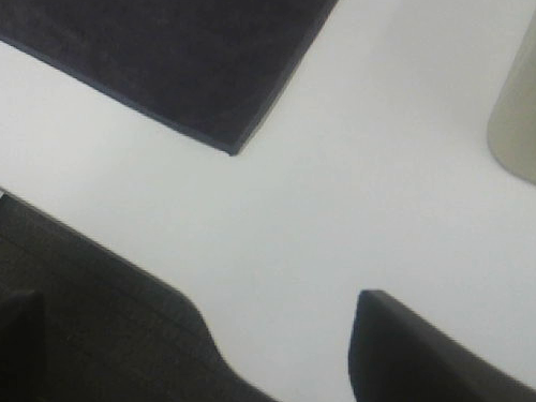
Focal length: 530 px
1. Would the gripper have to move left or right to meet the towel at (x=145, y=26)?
left
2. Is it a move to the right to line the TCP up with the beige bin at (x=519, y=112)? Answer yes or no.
yes
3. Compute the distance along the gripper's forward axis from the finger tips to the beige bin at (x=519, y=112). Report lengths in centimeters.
21.2 cm
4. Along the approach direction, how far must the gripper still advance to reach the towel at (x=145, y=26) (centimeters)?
34.9 cm
